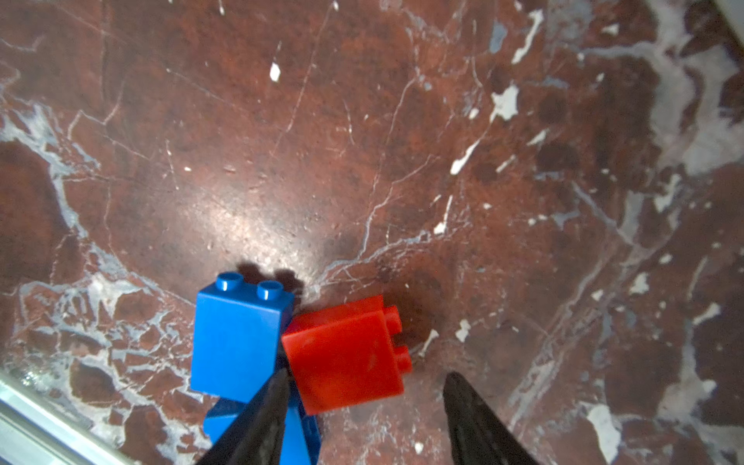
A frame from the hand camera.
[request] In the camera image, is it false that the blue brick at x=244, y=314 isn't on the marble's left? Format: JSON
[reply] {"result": "yes"}
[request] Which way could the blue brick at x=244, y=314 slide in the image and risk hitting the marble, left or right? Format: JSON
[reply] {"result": "right"}
